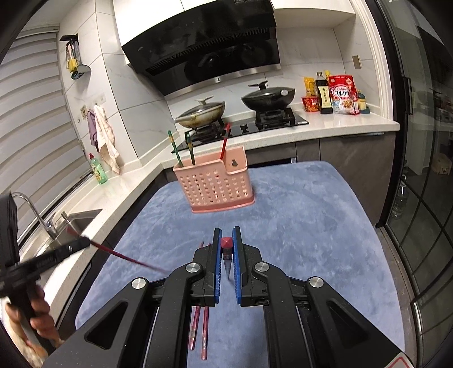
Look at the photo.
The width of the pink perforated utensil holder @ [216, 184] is 17.9 cm.
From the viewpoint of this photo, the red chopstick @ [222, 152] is 44.4 cm away.
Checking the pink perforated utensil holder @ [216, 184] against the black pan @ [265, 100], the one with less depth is the pink perforated utensil holder.
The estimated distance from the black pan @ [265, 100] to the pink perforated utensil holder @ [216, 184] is 61.9 cm.
